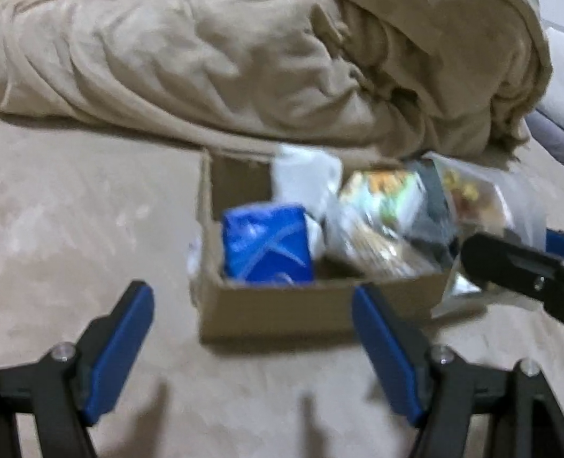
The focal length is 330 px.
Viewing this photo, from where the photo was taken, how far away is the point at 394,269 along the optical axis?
20.6cm

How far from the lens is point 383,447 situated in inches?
6.55

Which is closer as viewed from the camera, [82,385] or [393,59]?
[82,385]

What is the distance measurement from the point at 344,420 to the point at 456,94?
0.426 metres

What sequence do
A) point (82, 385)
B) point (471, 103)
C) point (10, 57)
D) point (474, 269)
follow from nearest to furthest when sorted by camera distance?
point (82, 385), point (474, 269), point (10, 57), point (471, 103)

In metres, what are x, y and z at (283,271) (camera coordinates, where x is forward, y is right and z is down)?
(0.205, 0.001, 0.027)

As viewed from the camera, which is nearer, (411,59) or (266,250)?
(266,250)

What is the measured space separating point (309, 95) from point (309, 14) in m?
0.101

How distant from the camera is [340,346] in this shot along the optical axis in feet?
0.710

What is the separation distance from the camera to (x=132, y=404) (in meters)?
0.152

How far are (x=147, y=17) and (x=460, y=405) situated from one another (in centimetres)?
44.7

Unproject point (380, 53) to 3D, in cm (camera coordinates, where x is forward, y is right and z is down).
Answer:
(38.3, 13.8, -23.1)

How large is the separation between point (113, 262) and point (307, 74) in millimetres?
285

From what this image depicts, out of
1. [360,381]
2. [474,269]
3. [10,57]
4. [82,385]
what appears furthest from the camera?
[10,57]

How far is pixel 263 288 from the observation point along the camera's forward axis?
0.512 ft

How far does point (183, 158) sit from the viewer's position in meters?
0.347

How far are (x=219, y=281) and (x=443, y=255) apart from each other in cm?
17.9

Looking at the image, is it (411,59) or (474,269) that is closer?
(474,269)

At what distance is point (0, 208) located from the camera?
227mm

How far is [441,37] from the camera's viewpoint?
1.019ft

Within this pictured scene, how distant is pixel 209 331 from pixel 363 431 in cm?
11.5

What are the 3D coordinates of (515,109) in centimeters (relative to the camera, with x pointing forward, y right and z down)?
(50.9, 48.1, -22.5)

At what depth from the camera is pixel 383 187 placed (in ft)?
0.777
